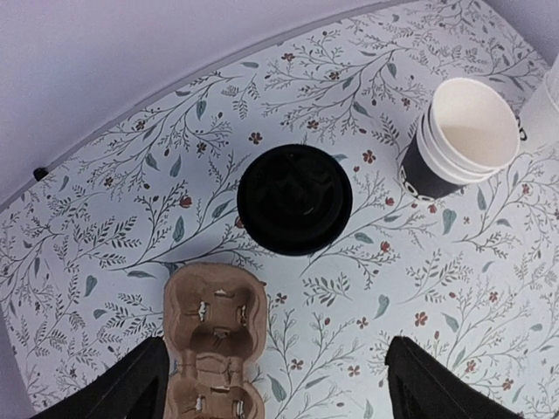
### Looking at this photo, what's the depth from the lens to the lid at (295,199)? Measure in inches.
about 8.5 inches

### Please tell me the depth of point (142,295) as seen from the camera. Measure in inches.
about 12.6 inches

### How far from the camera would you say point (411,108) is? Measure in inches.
about 14.3 inches

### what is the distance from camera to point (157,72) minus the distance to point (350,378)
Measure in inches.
about 4.3 inches

